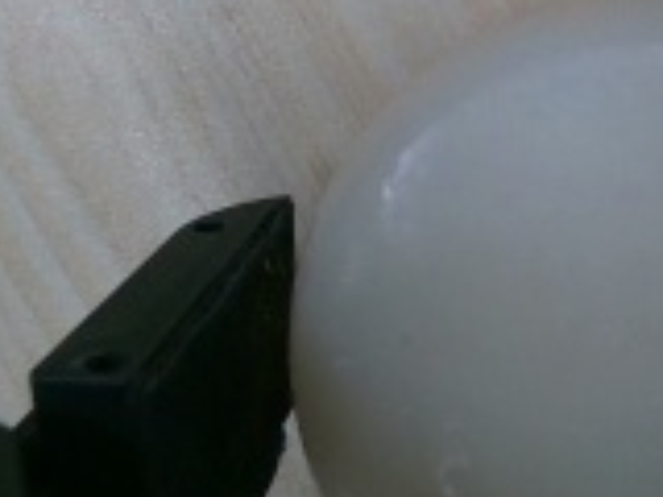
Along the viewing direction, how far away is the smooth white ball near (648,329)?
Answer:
roughly 6.7 cm
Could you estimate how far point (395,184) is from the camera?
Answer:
roughly 7.1 cm
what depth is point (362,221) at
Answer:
roughly 7.2 cm
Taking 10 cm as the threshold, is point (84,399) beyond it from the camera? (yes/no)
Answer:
no
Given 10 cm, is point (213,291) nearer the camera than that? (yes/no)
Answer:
yes
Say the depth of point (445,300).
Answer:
roughly 7.0 cm
